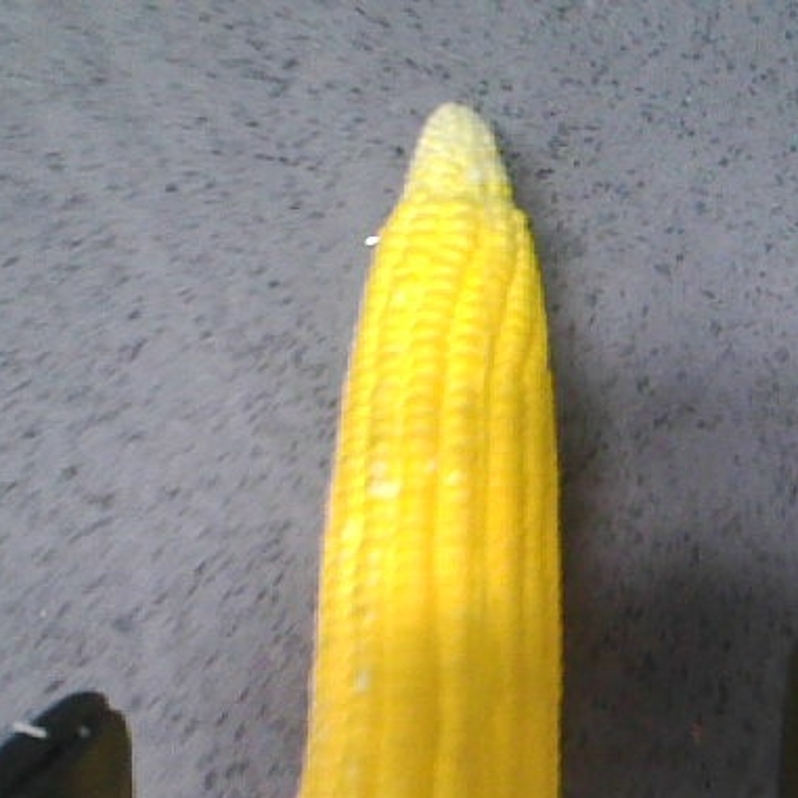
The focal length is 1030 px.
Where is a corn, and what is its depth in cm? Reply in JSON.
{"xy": [430, 780], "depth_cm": 18.7}
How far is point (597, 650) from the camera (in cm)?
23.9
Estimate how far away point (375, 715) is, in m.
0.19
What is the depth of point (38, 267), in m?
0.26
